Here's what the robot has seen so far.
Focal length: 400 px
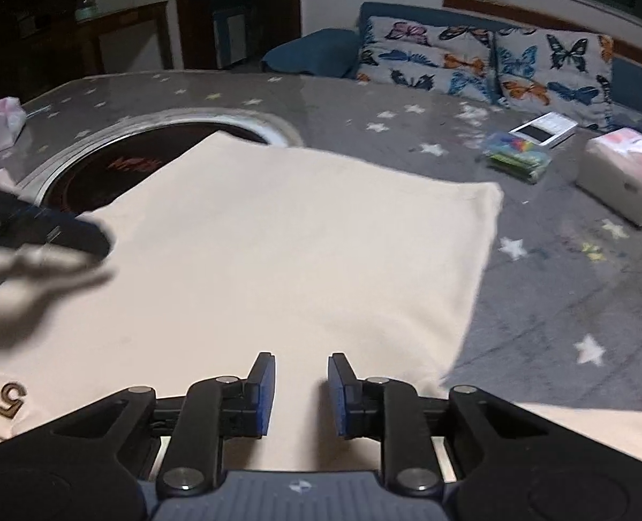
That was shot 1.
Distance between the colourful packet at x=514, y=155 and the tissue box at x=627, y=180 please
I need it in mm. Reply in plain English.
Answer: I'd say 116 millimetres.
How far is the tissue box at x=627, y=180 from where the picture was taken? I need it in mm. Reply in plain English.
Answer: The tissue box at x=627, y=180 sits about 277 millimetres away.
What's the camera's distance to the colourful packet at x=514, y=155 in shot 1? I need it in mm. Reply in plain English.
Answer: Roughly 338 millimetres from the viewpoint.
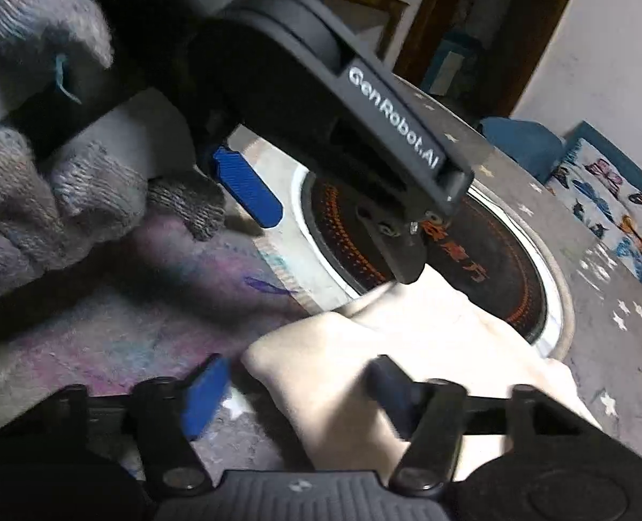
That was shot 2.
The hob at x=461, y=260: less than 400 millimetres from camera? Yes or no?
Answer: yes
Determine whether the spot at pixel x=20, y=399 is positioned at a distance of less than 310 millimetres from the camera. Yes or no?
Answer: yes
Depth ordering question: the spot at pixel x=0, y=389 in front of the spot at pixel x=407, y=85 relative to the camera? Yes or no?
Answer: yes
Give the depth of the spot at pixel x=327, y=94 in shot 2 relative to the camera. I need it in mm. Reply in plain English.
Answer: I'd estimate 87 millimetres.
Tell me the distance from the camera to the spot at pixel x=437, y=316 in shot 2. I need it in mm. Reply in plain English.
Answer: About 214 millimetres.
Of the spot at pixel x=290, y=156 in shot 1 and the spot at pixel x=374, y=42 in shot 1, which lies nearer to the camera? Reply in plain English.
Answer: The spot at pixel x=290, y=156 in shot 1 is nearer.
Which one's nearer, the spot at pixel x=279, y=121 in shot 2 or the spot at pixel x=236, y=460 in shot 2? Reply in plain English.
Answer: the spot at pixel x=279, y=121 in shot 2
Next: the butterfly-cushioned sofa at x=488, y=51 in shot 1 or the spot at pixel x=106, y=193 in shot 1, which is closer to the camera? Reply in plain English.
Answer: The spot at pixel x=106, y=193 in shot 1 is closest.
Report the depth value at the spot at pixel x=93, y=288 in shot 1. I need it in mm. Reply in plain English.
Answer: I'd estimate 214 millimetres.
